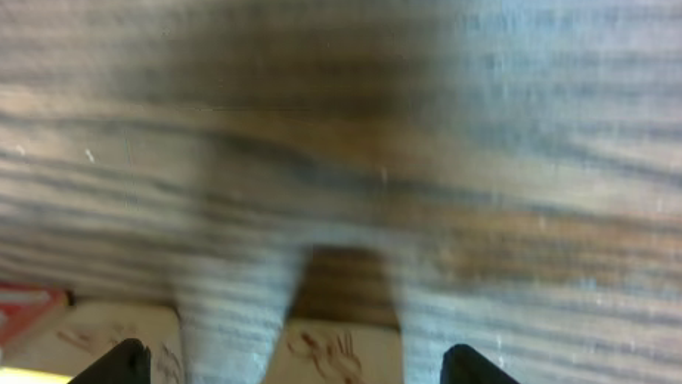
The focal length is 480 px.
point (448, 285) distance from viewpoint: 0.113 m
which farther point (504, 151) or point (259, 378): point (259, 378)
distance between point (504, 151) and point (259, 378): 0.083 m
